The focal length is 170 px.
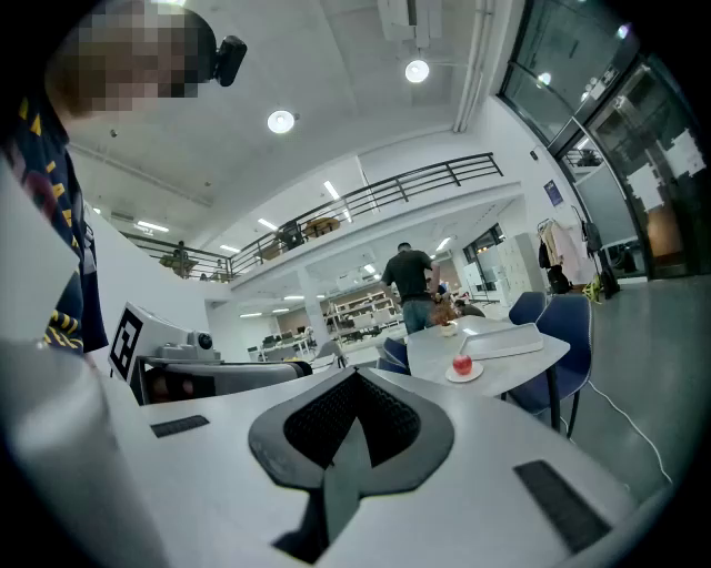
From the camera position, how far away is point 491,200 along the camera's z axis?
2724 millimetres

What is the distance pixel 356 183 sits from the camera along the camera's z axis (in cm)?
544.6

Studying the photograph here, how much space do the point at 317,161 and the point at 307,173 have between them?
420 millimetres

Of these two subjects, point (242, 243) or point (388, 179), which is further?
point (242, 243)

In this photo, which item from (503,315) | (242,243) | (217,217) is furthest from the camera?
(242,243)

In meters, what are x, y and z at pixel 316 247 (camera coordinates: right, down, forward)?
(-0.867, -0.858, 3.465)

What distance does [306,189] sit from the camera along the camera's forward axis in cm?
517.5

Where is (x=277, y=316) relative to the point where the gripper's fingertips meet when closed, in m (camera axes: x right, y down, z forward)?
(-3.924, 1.358, 7.684)

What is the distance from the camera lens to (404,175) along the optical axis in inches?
130.65

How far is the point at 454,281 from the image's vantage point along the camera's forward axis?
20.667ft

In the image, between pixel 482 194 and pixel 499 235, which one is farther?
pixel 499 235

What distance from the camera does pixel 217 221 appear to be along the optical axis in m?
4.315

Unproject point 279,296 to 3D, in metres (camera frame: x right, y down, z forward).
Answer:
(-2.870, 0.318, 5.906)

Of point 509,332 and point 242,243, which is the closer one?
point 509,332

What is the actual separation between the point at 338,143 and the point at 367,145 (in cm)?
72.3

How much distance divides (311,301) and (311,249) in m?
1.117

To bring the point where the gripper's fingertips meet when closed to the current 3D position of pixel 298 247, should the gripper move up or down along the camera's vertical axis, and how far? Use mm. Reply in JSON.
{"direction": "up", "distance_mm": 946}

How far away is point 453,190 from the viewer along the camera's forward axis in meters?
2.846

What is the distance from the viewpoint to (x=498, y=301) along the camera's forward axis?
4689mm

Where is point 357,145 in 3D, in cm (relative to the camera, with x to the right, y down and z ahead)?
(0.9, -357.5, 347.1)

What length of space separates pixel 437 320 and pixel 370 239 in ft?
8.207

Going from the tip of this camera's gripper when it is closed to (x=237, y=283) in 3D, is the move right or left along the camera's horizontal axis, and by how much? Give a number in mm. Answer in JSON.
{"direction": "left", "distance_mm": 3246}

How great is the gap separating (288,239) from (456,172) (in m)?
4.412

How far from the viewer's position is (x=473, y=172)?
2993 mm

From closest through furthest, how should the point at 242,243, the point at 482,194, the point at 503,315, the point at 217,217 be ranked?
the point at 482,194, the point at 503,315, the point at 217,217, the point at 242,243

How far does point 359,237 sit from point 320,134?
2.917m

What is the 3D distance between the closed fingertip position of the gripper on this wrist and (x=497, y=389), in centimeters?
59.6
